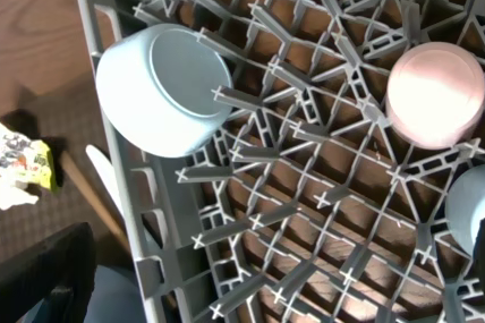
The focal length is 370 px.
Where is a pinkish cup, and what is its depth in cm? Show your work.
Pixel: (435, 85)
Edges: (388, 90), (483, 100)
Span in pixels = √((483 - 388)² + (100 - 90)²) = 96 px
True span ≈ 5.5 cm
Distance = focal length × true span / span in pixels = 370 × 5.5 / 96 = 21.2 cm
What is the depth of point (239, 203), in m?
0.374
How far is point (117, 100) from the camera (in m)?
0.280
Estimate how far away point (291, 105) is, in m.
0.361
